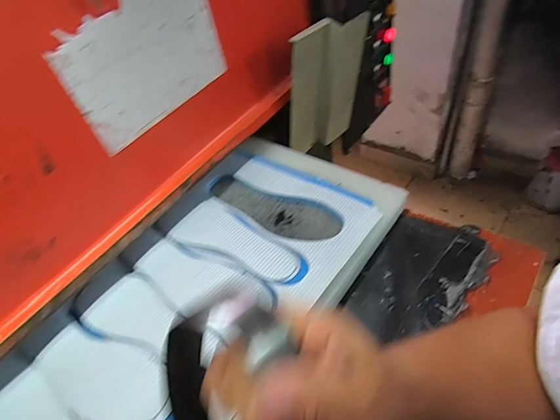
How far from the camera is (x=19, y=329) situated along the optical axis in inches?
19.40

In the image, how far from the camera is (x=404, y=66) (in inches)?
65.02

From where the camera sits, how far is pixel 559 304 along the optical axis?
0.269 metres

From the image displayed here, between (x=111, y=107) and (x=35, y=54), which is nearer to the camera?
(x=35, y=54)

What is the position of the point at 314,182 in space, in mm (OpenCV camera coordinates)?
(62, -50, 671)

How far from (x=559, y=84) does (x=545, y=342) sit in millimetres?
1464

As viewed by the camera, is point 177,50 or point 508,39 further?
point 508,39

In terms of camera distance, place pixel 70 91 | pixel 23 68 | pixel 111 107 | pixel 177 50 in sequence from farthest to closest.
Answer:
pixel 177 50, pixel 111 107, pixel 70 91, pixel 23 68

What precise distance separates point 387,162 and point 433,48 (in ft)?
2.479

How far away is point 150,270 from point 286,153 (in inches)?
13.60

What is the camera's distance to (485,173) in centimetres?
199.0

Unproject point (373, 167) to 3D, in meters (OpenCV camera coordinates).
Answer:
(0.561, -0.258, 2.253)

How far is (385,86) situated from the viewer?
0.977 m

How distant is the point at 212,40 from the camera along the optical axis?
0.591 m

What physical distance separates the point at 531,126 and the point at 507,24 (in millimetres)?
532

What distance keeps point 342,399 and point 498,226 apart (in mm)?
1974

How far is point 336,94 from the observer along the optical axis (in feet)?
2.598

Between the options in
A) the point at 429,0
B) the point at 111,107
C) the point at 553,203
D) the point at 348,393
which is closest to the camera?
the point at 348,393

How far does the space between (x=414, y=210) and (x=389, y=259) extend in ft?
4.794

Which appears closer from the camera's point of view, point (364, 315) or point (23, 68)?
point (23, 68)

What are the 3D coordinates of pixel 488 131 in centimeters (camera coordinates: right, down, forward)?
(106.4, -39.9, 191.3)

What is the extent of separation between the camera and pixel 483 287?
52.8 centimetres

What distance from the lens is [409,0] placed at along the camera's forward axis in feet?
4.576
